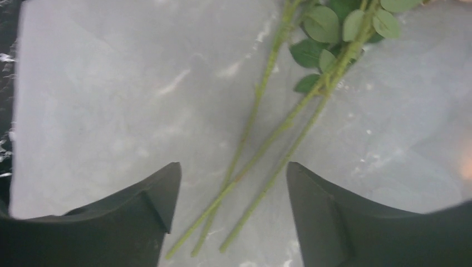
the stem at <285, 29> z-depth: 254 mm
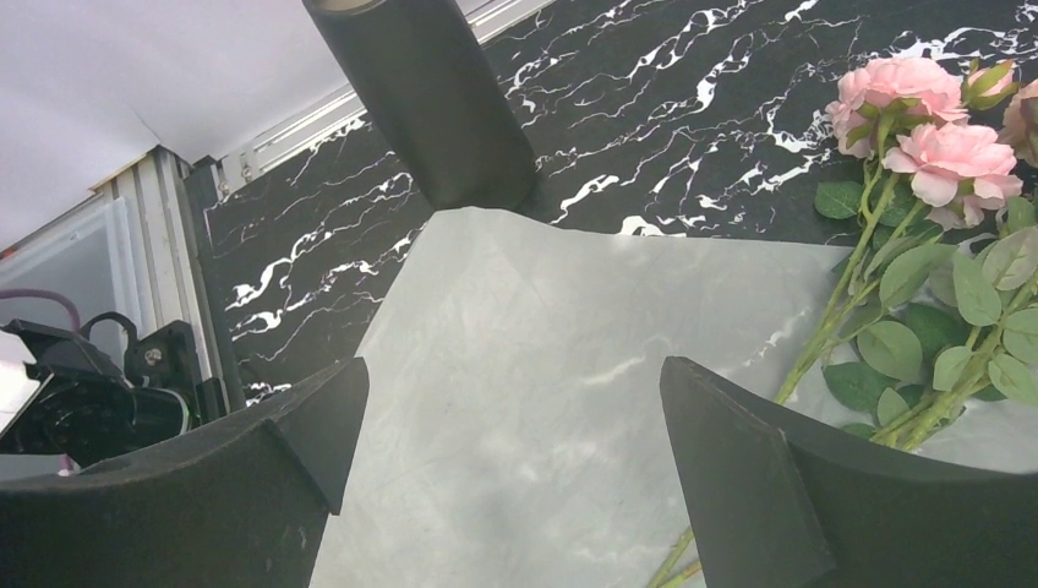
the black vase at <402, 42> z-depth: 284 mm
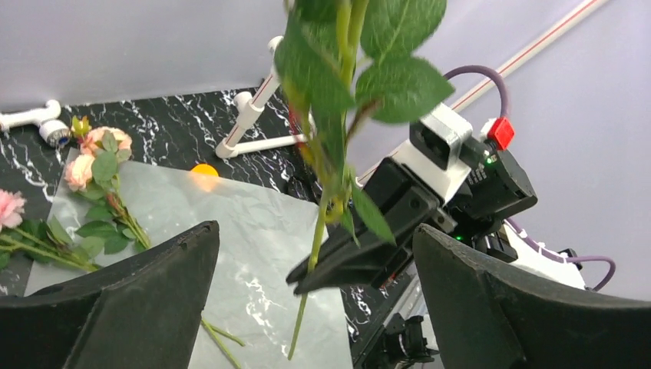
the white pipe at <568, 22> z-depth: 618 mm
